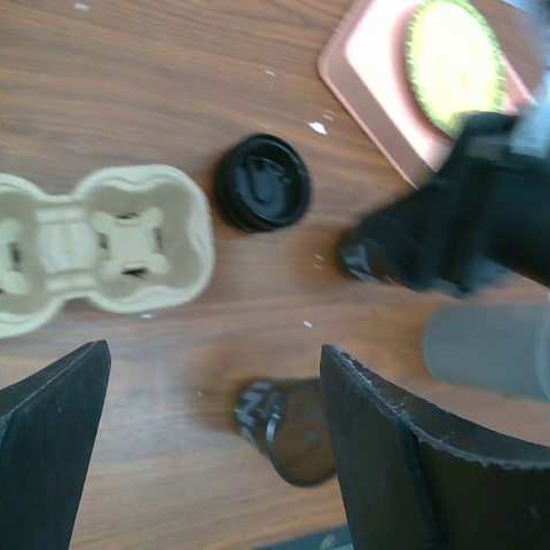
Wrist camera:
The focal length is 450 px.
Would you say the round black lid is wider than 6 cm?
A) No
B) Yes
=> B
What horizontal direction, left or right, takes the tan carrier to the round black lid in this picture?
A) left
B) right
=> B
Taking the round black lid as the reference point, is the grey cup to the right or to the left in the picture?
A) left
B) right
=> B
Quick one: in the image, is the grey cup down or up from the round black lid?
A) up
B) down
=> B
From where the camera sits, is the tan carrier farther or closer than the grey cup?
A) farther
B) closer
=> B
